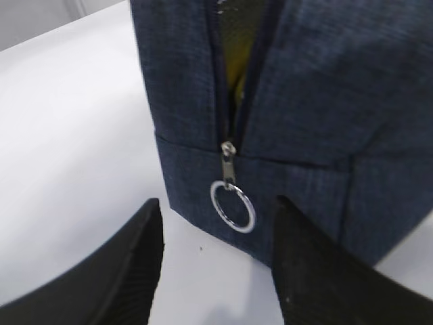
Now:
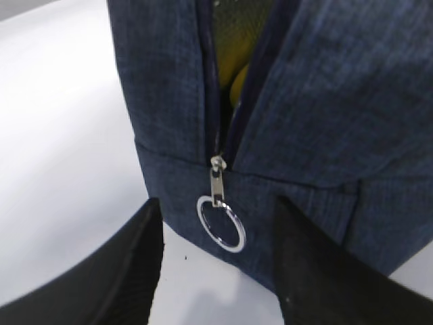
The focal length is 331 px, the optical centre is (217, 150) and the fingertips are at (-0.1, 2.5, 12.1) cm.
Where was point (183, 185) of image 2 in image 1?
[197, 172]
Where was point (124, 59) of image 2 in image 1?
[146, 59]
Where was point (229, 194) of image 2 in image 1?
[239, 178]
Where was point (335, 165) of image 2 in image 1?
[327, 141]
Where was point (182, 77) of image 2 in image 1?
[195, 72]
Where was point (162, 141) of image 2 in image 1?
[178, 131]
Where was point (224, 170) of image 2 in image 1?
[234, 155]
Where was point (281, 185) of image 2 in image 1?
[283, 165]
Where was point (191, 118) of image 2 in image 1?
[204, 107]
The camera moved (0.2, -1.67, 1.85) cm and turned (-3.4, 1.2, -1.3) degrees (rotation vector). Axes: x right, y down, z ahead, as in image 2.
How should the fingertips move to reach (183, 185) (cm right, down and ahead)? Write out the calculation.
Match in image 1: (197, 172)
Lens distortion: small
Corrected for the turn = (197, 172) rotated by (3.4, -1.2, 1.3) degrees = (190, 152)
Shift in y = 152 - 185 = -33 px
Pixels from centre = 152 - 150 = 2 px
Depth = (focal length · move down - pixels from centre · move ahead) / shift = (331 · (-1.67) - 2 · 1.85) / (-33) = (-552.77 - 3.7) / (-33) = -556.47 / (-33) = 16.9 cm
Right of the camera = (x - centre x) · depth / focal length = (183 - 217) · 16.9 / 331 = -1.7 cm
Down from the camera = (y - centre y) · depth / focal length = (185 - 150) · 16.9 / 331 = 1.8 cm
Offset = (right, down, depth) - fingertips = (-1.7, 1.8, 16.9) - (-0.1, 2.5, 12.1) = (-1.6, -0.7, 4.8) cm
Between the fingers? no
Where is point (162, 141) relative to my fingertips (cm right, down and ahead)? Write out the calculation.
Match in image 1: (178, 131)
Lens distortion: small
Corrected for the turn = (178, 131) rotated by (3.4, -1.2, 1.3) degrees = (171, 110)
Shift in y = 110 - 141 = -31 px
Pixels from centre = 110 - 150 = -40 px
Depth = (focal length · move down - pixels from centre · move ahead) / shift = (331 · (-1.67) - (-40) · 1.85) / (-31) = (-552.77 - (-74)) / (-31) = -478.77 / (-31) = 15.4 cm
Right of the camera = (x - centre x) · depth / focal length = (162 - 217) · 15.4 / 331 = -2.6 cm
Down from the camera = (y - centre y) · depth / focal length = (141 - 150) · 15.4 / 331 = -0.4 cm
Offset = (right, down, depth) - fingertips = (-2.6, -0.4, 15.4) - (-0.1, 2.5, 12.1) = (-2.5, -2.9, 3.3) cm
Between the fingers? no
